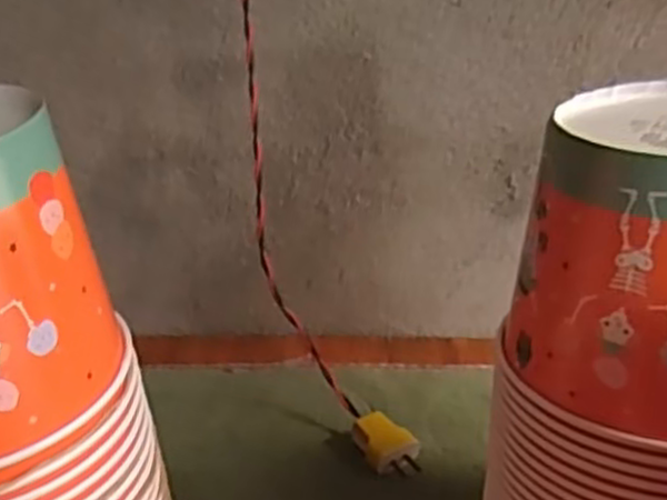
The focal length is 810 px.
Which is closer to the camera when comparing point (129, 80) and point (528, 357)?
point (528, 357)

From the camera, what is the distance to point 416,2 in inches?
27.15

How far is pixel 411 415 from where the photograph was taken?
68.6 cm

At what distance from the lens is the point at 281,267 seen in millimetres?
792

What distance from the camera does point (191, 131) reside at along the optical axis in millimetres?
736

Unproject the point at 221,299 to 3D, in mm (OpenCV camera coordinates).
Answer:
(-114, 50, 804)

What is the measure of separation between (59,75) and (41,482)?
1.540ft

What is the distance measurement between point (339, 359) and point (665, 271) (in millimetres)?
415

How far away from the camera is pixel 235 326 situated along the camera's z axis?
81.7 cm

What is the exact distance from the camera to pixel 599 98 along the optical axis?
463mm

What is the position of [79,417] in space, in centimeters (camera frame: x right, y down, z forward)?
(-11.9, 7.8, 36.2)

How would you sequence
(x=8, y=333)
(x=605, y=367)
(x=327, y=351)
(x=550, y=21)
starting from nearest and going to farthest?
(x=8, y=333), (x=605, y=367), (x=550, y=21), (x=327, y=351)

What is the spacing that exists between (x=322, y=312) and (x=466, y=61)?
26.7 cm

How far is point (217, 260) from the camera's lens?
2.582 feet

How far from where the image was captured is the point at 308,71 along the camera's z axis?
71.4cm

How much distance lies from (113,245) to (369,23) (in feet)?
1.055

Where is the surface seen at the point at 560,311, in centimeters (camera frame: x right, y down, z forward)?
(10.8, 3.1, 42.0)

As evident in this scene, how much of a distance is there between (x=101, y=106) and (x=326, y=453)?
370mm

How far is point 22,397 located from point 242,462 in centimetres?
31.8

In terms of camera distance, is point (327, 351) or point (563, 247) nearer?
point (563, 247)

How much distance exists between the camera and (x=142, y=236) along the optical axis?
783mm

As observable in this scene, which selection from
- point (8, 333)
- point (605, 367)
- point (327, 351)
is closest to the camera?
point (8, 333)

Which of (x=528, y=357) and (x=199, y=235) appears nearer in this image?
(x=528, y=357)
